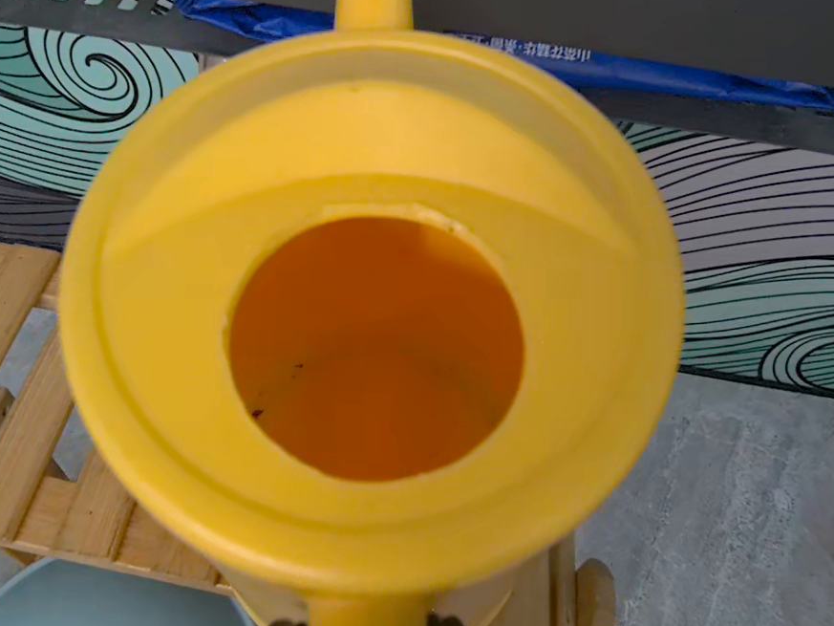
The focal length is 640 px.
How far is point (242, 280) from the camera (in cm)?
9.3
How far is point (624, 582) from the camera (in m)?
0.451
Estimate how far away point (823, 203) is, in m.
0.437
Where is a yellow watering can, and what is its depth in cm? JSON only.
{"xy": [251, 309], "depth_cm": 9.7}
